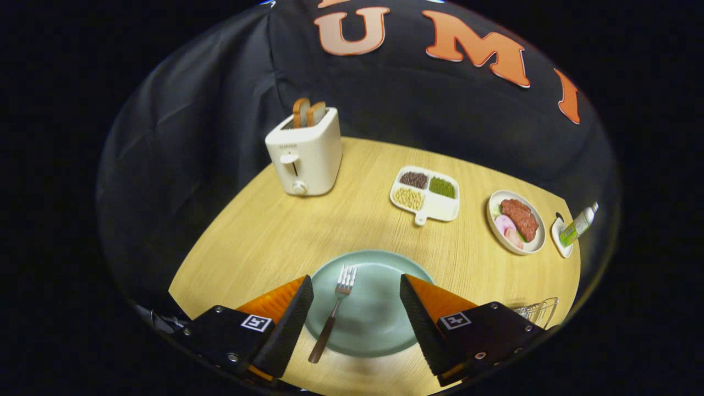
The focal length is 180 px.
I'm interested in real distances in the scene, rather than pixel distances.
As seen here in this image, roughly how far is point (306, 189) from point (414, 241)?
26.0cm

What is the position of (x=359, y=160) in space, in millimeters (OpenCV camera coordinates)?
(9, -159, 544)

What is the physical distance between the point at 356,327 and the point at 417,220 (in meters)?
0.250

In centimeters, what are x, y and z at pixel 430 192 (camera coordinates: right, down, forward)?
(18.1, -3.6, 41.4)

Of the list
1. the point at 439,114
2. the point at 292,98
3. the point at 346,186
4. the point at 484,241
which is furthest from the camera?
the point at 292,98

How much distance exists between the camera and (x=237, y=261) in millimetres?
293

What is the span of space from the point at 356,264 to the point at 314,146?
0.822 ft

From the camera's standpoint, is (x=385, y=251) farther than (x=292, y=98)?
No

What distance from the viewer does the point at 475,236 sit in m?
0.332

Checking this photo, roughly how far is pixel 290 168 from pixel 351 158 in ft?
0.866

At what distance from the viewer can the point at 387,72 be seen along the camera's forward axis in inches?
18.64

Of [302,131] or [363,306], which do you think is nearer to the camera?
[363,306]

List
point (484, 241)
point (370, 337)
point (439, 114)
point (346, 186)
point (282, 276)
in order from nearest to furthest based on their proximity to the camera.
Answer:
point (370, 337) < point (282, 276) < point (484, 241) < point (346, 186) < point (439, 114)

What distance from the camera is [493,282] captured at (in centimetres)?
24.7

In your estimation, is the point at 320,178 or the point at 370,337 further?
the point at 320,178

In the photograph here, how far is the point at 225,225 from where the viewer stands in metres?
0.356

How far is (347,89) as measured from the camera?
0.599 m

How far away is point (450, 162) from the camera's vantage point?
1.802 feet

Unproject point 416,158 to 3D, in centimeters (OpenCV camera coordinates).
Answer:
(19.9, -18.0, 56.2)

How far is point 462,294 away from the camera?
24.3cm

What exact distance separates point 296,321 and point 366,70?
2.572 ft

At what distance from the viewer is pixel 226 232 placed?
1.124 feet

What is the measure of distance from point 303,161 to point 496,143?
667 mm
